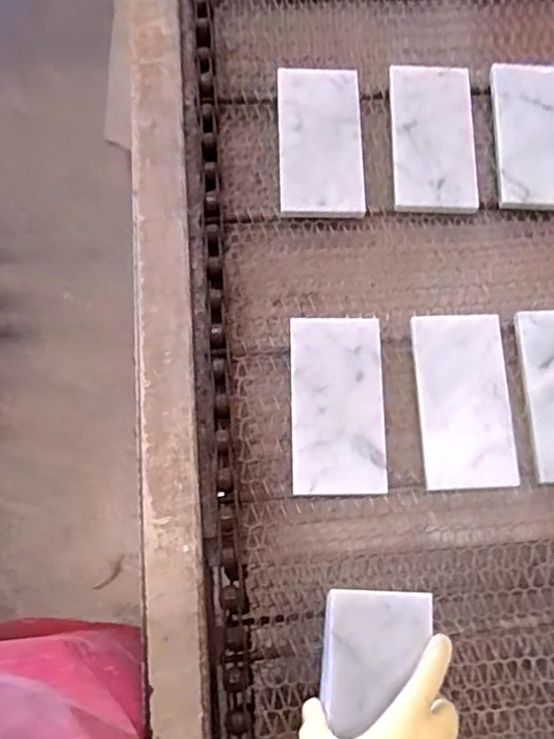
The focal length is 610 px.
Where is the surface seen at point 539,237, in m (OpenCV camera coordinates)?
(0.261, -0.124, 0.623)

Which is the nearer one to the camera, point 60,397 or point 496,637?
point 496,637

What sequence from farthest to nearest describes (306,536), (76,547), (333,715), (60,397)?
(60,397) → (76,547) → (306,536) → (333,715)

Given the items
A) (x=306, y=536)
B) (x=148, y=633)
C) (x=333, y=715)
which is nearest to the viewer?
(x=333, y=715)

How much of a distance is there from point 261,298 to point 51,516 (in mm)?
920

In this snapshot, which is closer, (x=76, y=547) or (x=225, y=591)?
(x=225, y=591)

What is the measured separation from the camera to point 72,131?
1695 mm

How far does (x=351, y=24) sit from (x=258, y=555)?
0.561 metres

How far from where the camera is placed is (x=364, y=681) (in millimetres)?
421

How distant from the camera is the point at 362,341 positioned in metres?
0.545

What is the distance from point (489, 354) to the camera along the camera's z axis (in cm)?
54.1

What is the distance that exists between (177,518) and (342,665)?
0.581 feet

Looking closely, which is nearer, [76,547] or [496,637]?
[496,637]

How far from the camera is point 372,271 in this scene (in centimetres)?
60.4

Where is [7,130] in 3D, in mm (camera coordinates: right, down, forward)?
(-676, -581, 1711)

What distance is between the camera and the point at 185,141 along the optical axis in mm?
634

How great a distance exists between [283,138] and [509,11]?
306mm

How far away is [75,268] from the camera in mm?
1490

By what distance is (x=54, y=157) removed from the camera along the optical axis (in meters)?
1.710

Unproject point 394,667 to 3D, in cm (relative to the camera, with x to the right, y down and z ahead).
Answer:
(8.8, 22.3, 42.3)

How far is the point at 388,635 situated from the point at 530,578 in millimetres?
146

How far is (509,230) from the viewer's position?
0.624 metres

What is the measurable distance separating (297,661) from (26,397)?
1106 mm
